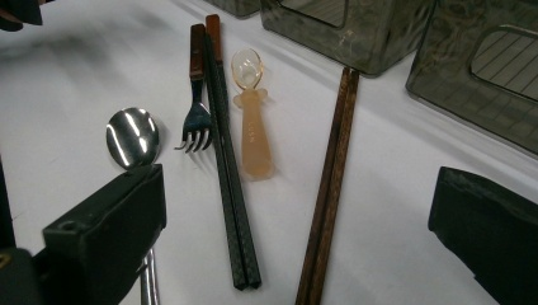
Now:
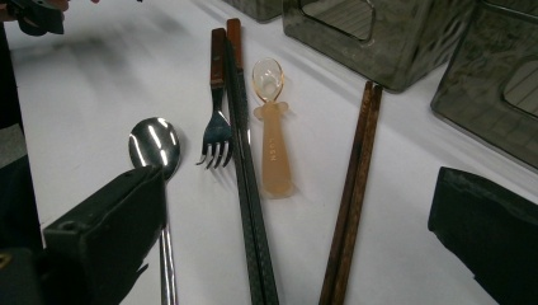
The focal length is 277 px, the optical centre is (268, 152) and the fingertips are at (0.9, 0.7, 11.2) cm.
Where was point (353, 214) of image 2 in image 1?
[333, 190]
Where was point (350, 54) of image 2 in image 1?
[328, 43]
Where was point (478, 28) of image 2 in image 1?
[444, 7]
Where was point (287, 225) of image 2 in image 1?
[268, 206]
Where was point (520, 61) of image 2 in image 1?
[484, 35]
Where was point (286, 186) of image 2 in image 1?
[266, 167]
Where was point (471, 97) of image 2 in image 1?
[443, 76]
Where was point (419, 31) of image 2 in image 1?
[390, 15]
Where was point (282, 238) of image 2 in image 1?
[263, 219]
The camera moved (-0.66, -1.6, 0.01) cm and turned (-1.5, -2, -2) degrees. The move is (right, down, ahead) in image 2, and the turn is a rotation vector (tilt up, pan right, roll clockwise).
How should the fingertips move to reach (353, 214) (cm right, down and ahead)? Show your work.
Match in image 1: (333, 190)
Lens distortion: small
Corrected for the turn = (333, 190) rotated by (1.5, 2, 2) degrees = (342, 185)
Disparity in y = 185 - 214 = -29 px
Pixels from centre = 185 - 152 = 33 px
Depth = (focal length * move down - pixels from centre * move ahead) / disparity = (277 * (-1.6) - 33 * 0.01) / (-29) = (-443.2 - 0.33) / (-29) = -443.53 / (-29) = 15.3 cm
Right of the camera = (x - centre x) * depth / focal length = (353 - 268) * 15.3 / 277 = 4.7 cm
Down from the camera = (y - centre y) * depth / focal length = (214 - 152) * 15.3 / 277 = 3.4 cm
From the fingertips = (right, down, depth) - fingertips = (4.7, 3.4, 15.3) - (0.9, 0.7, 11.2) = (3.8, 2.7, 4.1) cm
Between the fingers? no
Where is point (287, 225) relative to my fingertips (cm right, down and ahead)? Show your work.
Match in image 1: (268, 206)
Lens distortion: small
Corrected for the turn = (268, 206) rotated by (1.5, 2, 2) degrees = (276, 199)
Disparity in y = 199 - 225 = -26 px
Pixels from centre = 199 - 152 = 47 px
Depth = (focal length * move down - pixels from centre * move ahead) / disparity = (277 * (-1.6) - 47 * 0.01) / (-26) = (-443.2 - 0.47) / (-26) = -443.67 / (-26) = 17.1 cm
Right of the camera = (x - centre x) * depth / focal length = (287 - 268) * 17.1 / 277 = 1.2 cm
Down from the camera = (y - centre y) * depth / focal length = (225 - 152) * 17.1 / 277 = 4.5 cm
From the fingertips = (right, down, depth) - fingertips = (1.2, 4.5, 17.1) - (0.9, 0.7, 11.2) = (0.3, 3.8, 5.9) cm
Between the fingers? no
